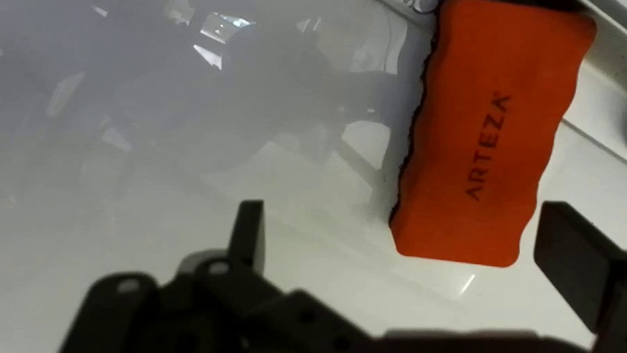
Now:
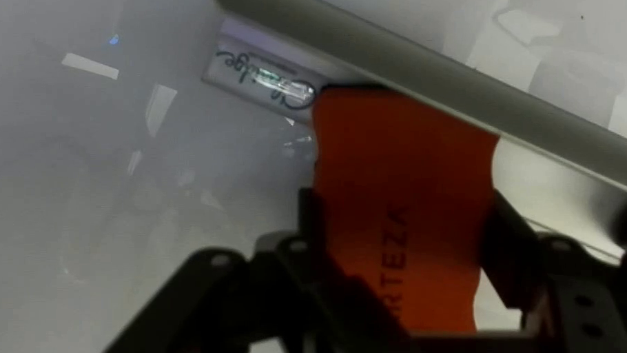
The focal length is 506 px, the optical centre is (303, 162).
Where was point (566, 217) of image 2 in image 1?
[598, 129]
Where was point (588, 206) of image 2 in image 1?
[618, 122]
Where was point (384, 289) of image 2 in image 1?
[474, 164]
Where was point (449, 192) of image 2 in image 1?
[548, 87]
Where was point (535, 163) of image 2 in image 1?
[589, 82]
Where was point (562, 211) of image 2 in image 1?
[596, 124]
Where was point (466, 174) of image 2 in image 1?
[563, 75]
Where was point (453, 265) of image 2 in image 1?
[537, 147]
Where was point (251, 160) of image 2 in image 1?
[365, 56]
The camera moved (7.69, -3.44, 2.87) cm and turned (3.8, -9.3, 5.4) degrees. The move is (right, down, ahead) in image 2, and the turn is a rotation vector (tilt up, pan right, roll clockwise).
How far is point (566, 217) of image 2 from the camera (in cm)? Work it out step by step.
In image 1: (598, 129)
Lens distortion: small
Corrected for the turn = (598, 129) rotated by (-3.8, 9.3, -5.4) degrees = (715, 126)
Disparity in x = 715 - 566 = 149 px
Pixels from centre = 715 - 303 = 412 px
Depth = (focal length * move right - pixels from centre * move ahead) / disparity = (506 * 7.69 - 412 * 2.87) / 149 = (3891.14 - 1182.44) / 149 = 2708.7 / 149 = 18.2 cm
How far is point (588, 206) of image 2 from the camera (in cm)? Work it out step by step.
In image 1: (618, 122)
Lens distortion: small
Corrected for the turn = (618, 122) rotated by (-3.8, 9.3, -5.4) degrees = (739, 116)
Disparity in x = 739 - 588 = 151 px
Pixels from centre = 739 - 303 = 436 px
Depth = (focal length * move right - pixels from centre * move ahead) / disparity = (506 * 7.69 - 436 * 2.87) / 151 = (3891.14 - 1251.32) / 151 = 2639.82 / 151 = 17.5 cm
